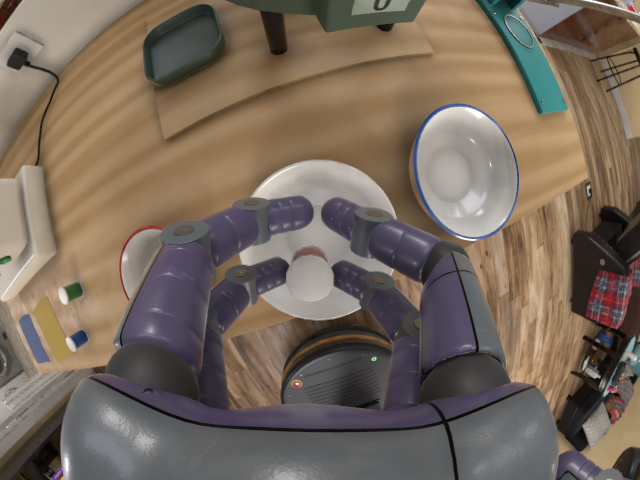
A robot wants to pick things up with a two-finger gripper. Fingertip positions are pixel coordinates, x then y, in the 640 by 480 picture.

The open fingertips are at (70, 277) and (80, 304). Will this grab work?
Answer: Yes

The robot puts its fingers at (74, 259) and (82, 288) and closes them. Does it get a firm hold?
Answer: No

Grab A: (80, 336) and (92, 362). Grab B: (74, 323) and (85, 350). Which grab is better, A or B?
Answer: B

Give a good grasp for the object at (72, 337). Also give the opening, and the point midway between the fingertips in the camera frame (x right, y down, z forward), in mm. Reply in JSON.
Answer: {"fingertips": [[74, 325], [87, 349]], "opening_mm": 50, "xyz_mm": [-443, 180, 270]}

